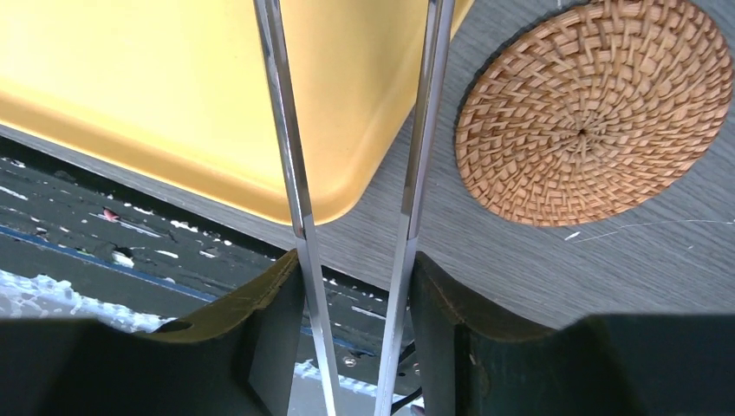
Give the along-axis distance from the fingertip plane to the woven coaster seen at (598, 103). Round it. Spell it out.
two inches
Is the arm lined up on the woven coaster, give or take 2 inches?
nope
Would a 1 inch advance of the TCP along its approach vector fall short of the yellow tray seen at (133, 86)?
yep
fingertips to the metal tweezers under 2.8 inches?
yep
For alignment with the yellow tray, would you move the gripper left or right?
left
